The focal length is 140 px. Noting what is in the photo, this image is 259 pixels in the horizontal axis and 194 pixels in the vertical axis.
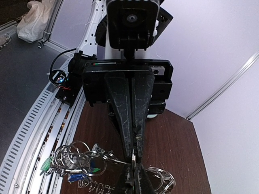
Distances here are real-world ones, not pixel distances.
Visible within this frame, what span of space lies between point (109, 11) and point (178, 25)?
0.584 m

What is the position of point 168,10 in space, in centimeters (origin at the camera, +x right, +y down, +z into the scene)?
(16.2, -37.0, 50.3)

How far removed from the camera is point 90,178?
31.7 cm

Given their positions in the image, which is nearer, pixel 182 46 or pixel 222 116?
pixel 182 46

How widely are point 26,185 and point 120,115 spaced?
316mm

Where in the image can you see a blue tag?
(76, 178)

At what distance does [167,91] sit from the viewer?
159mm

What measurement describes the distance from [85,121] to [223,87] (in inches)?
32.11

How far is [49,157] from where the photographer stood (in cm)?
28.7

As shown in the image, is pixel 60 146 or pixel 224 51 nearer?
pixel 60 146

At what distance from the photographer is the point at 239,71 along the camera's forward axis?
66.5 centimetres

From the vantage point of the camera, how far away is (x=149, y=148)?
50.6cm

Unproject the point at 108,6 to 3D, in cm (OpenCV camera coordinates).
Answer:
(-1.4, -5.7, 7.4)

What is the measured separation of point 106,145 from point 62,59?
1.390 feet

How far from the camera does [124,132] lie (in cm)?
10.1

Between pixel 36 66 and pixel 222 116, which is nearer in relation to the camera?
pixel 36 66

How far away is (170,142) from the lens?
60.0 cm

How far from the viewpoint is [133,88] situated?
0.119 m
